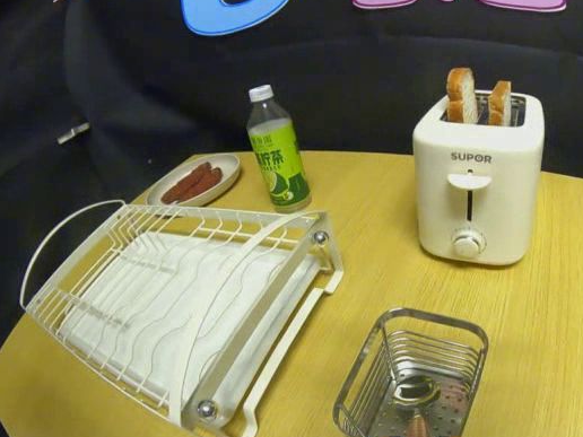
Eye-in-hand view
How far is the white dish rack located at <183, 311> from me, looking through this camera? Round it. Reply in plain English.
Roughly 16 inches from the viewpoint.
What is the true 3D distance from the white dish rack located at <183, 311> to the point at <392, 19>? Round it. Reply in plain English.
Somewhere around 23 inches.
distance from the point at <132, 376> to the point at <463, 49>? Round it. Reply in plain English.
Around 27 inches.
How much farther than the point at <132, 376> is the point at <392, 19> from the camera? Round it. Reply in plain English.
Around 8 inches, I think.
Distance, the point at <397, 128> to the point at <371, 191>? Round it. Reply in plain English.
Looks like 8 inches.
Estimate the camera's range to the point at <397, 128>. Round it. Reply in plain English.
26 inches from the camera.
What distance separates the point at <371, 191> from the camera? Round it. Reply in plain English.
Approximately 21 inches.
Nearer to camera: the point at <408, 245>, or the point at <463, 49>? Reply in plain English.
The nearer one is the point at <408, 245>.
